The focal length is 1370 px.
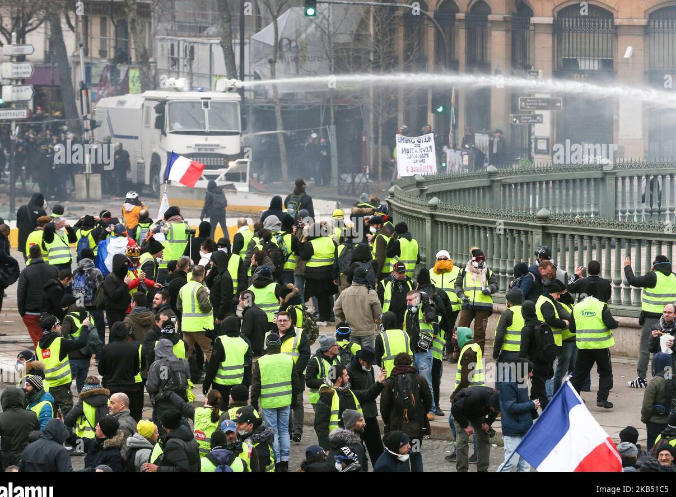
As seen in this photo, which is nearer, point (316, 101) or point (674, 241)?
point (674, 241)

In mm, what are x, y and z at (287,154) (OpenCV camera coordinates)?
(-1774, -3311, 48132)

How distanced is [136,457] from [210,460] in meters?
0.88

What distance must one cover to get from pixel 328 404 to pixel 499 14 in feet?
125

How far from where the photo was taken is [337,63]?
50652mm

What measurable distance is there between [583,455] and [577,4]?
129 feet

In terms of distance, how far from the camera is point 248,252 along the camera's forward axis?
18.0 meters

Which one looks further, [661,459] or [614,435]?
[614,435]

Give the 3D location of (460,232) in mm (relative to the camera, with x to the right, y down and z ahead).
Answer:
(1655, -212, 18539)

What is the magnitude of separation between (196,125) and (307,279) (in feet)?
70.5

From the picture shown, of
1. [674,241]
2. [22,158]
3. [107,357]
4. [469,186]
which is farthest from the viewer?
[22,158]

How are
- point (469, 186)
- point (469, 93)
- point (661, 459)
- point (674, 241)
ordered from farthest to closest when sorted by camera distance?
point (469, 93)
point (469, 186)
point (674, 241)
point (661, 459)

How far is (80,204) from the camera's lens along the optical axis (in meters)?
39.1

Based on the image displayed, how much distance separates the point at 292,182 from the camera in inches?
1832

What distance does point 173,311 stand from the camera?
17224 millimetres

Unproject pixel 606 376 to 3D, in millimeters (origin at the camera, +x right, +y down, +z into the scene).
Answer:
(2849, 1353, 14498)

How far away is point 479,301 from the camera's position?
15864mm

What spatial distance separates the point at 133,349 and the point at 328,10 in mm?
37496

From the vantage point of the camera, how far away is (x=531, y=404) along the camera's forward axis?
11.9m

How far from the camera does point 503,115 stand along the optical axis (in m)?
48.4

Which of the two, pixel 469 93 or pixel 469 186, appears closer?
pixel 469 186

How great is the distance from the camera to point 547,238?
57.1 ft

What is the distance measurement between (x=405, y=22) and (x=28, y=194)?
16.7 metres
